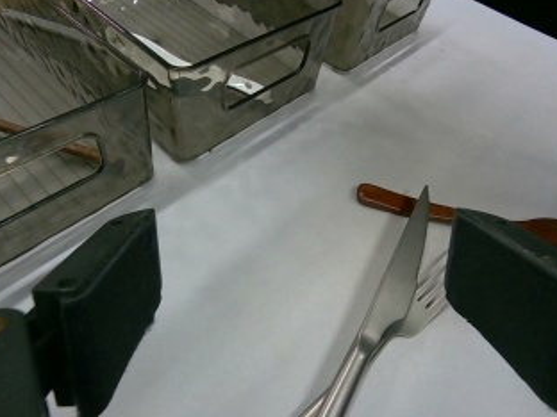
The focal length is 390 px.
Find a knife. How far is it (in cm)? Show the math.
Pixel: (391, 298)
Endpoints: (372, 301), (404, 316)
Apparent size = sqrt((404 - 372)**2 + (316 - 301)**2) = 35 px
Real size ~ 2.0 cm
Depth = focal length * real size / apparent size = 390 * 2.0 / 35 = 22.3 cm
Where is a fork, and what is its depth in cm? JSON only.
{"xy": [429, 300], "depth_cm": 23.2}
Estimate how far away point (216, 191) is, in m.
0.257
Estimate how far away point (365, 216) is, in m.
0.263
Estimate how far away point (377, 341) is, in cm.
20.2
